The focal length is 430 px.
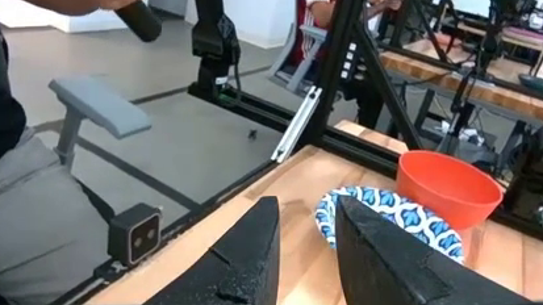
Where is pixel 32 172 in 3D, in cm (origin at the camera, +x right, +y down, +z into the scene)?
(-36.2, 3.1, 65.0)

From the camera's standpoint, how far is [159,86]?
3424 millimetres

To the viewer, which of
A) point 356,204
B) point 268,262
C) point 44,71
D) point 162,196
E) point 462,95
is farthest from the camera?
point 44,71

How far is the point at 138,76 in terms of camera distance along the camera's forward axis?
3.52m

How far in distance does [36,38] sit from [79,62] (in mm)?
707

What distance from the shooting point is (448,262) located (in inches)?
2.83

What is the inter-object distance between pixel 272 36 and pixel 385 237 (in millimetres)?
4811

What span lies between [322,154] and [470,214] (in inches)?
10.85

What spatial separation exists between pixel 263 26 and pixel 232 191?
171.10 inches

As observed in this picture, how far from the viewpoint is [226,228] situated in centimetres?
51.9

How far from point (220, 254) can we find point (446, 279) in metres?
0.04

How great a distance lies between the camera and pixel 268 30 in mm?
4700

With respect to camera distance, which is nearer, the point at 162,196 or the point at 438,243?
the point at 438,243

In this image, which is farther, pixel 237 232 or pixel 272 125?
pixel 272 125

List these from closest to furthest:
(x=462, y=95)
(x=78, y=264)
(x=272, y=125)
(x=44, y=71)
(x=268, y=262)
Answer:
1. (x=268, y=262)
2. (x=78, y=264)
3. (x=272, y=125)
4. (x=462, y=95)
5. (x=44, y=71)

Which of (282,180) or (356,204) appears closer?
(356,204)

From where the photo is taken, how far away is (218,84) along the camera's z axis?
35.17 inches

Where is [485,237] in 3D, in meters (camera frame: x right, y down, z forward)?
(0.318, 0.126, 0.630)

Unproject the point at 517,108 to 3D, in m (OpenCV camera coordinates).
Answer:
(0.928, -0.166, 1.596)

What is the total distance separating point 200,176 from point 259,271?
225.8 centimetres

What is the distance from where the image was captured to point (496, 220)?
679mm

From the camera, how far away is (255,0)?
4647mm

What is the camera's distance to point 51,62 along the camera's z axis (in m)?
3.42
